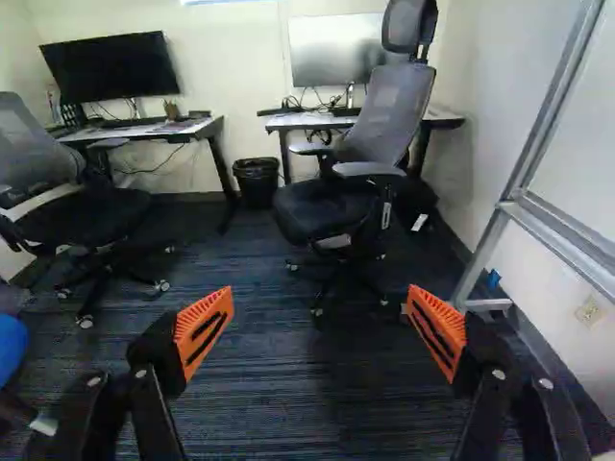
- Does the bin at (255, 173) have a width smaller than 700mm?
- Yes
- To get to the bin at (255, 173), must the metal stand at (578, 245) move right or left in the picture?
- Left
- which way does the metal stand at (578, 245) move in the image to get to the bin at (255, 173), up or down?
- Up
